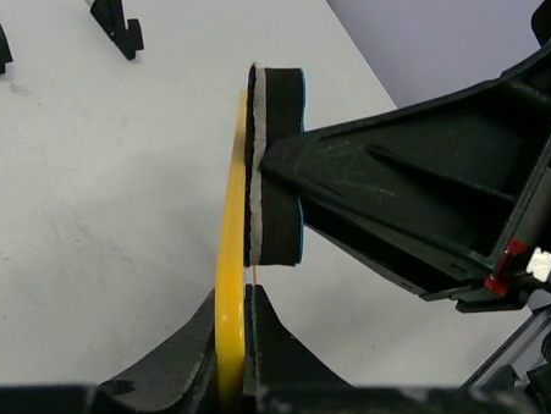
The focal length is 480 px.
Q1. How far away from the viewer does point (77, 219) sit? A rough figure will do.
A1. about 383 millimeters

Q2. Depth check: which is nearer the camera, point (183, 65) or point (72, 242)?
A2. point (72, 242)

Q3. does point (535, 109) exceed 70 millimeters in distance from the camera
A3. yes

Q4. Depth ordering question: point (131, 274) in front of point (183, 98) relative to the camera?
A4. yes

Q5. What's the distance to point (69, 17) from the camera position? A rough figure will do.
A5. about 498 millimeters

Q6. Distance of point (77, 219) relative to point (183, 98)? A rough figure will do.
A6. about 209 millimeters

